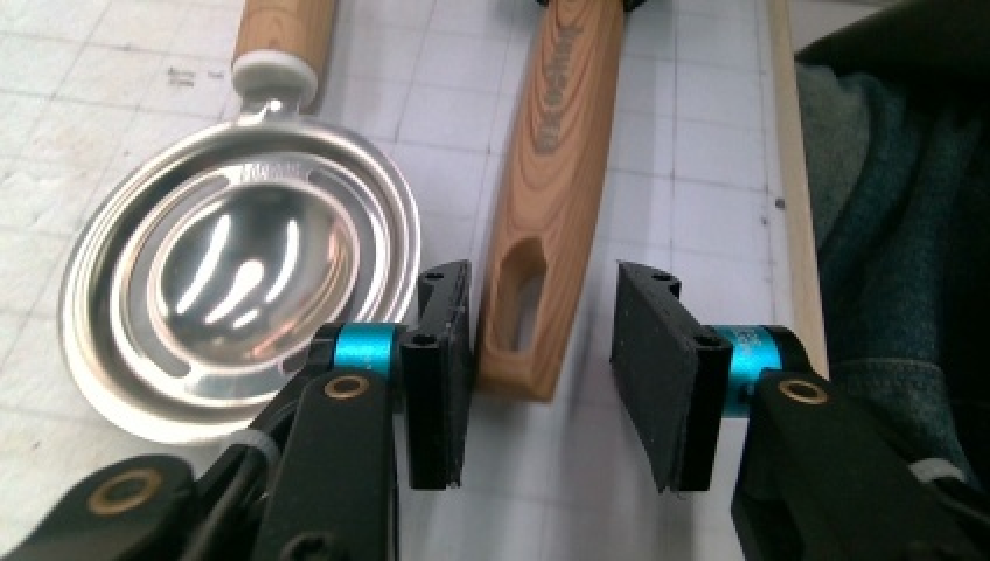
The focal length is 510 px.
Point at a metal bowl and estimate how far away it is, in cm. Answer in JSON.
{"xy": [248, 244], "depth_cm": 10.9}
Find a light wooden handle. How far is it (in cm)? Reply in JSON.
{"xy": [283, 40], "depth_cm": 11.9}
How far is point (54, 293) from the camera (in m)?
0.12
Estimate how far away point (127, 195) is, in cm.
11.1
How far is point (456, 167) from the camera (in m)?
0.13
